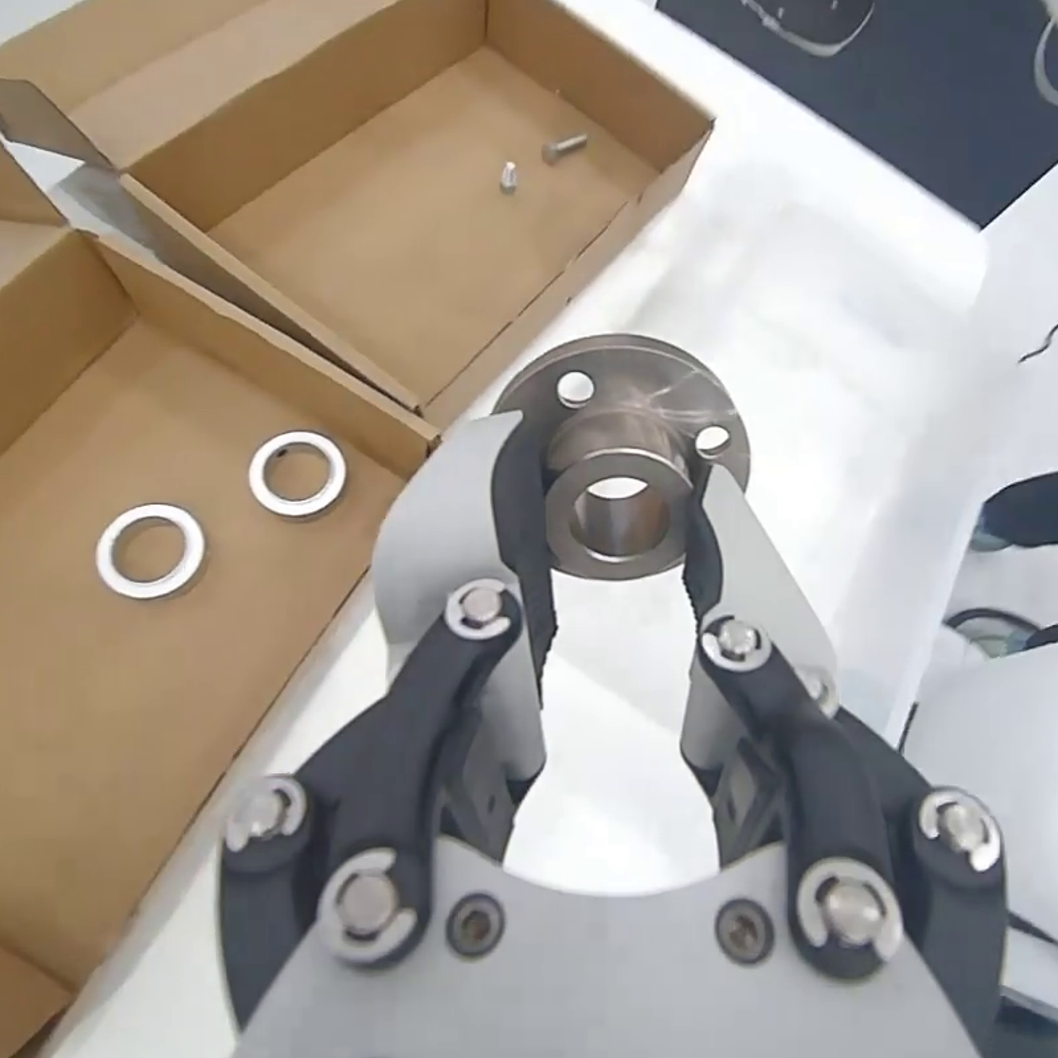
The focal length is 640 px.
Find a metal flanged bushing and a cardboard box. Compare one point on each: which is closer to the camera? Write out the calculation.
Metal flanged bushing: at (625, 416), depth ≈ 13.0 cm
Cardboard box: at (1, 740), depth ≈ 28.5 cm
Depths: 13.0 < 28.5
Closer: metal flanged bushing
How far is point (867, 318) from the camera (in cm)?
46.8
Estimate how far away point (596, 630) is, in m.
0.379
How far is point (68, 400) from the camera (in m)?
0.342
